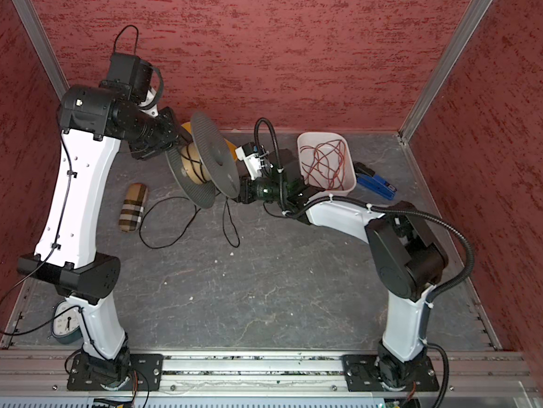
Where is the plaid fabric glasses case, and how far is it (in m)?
(135, 195), 1.018 m
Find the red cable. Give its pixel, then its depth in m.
(330, 154), 1.164 m
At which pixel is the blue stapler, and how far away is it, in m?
(374, 182), 1.061 m
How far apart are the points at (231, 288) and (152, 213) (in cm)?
33.1
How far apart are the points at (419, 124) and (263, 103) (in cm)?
56.4
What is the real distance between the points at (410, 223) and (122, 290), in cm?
70.1
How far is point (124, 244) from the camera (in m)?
0.964
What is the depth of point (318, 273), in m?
0.910
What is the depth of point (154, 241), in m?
0.971
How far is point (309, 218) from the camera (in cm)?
71.1
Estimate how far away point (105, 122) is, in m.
0.440
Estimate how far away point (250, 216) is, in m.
1.016
